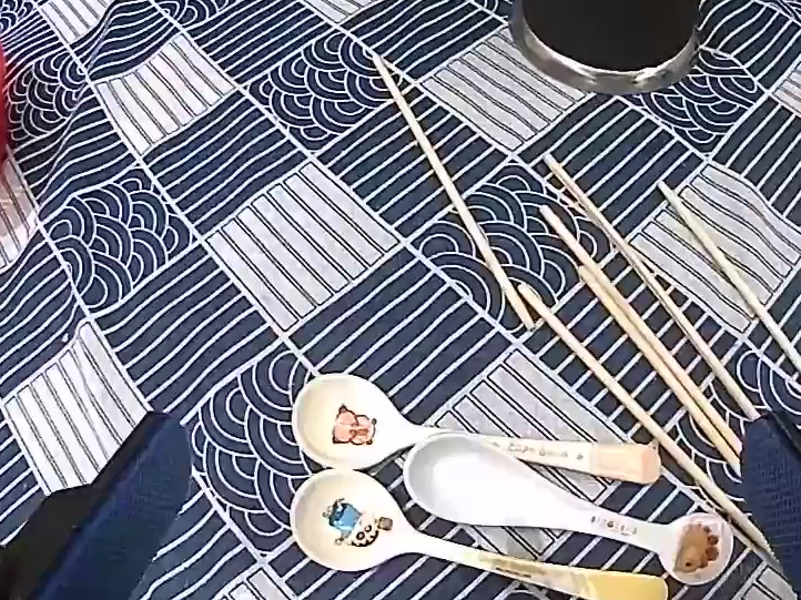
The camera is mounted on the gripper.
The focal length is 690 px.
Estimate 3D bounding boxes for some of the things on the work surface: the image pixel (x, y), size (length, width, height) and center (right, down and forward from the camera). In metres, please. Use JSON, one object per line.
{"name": "white plastic spoon", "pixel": [454, 477], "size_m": [0.141, 0.034, 0.016], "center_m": [0.069, 0.088, 0.263]}

